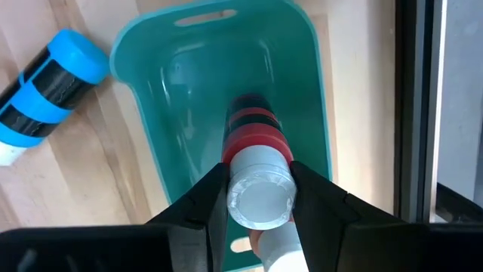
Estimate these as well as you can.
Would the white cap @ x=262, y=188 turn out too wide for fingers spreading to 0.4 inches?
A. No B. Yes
B.
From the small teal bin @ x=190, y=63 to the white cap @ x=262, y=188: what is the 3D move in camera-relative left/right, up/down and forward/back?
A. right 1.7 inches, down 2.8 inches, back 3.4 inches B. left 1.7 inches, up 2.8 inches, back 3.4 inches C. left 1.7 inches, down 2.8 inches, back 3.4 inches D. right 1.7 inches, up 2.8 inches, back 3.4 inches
A.
